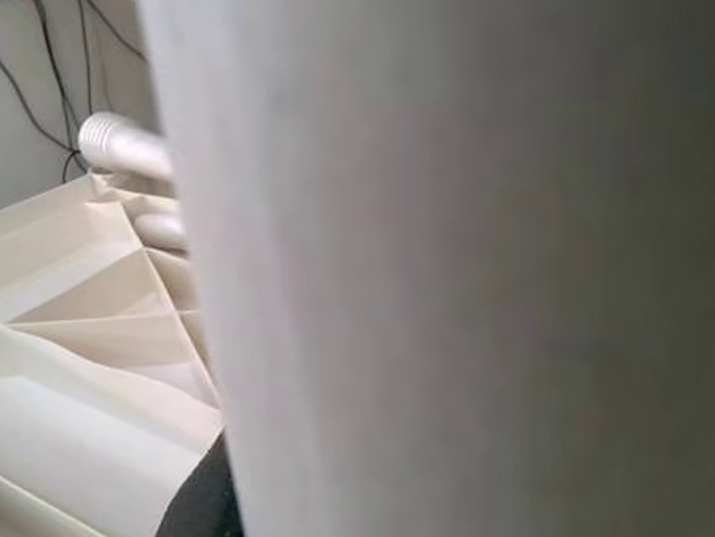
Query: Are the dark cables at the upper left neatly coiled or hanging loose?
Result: They are hanging loose against the wall.
Query: What depth does the camera see the leg at (x=518, y=266) at?
Result: Roughly 4.6 cm
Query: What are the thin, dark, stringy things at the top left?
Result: Cables or wires
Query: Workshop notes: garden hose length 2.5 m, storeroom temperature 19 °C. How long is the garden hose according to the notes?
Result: 2.5 m
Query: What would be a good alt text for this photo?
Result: A blurry pale surface fills most of the view, with a ribbed cream plastic piece and dark cables to its left.
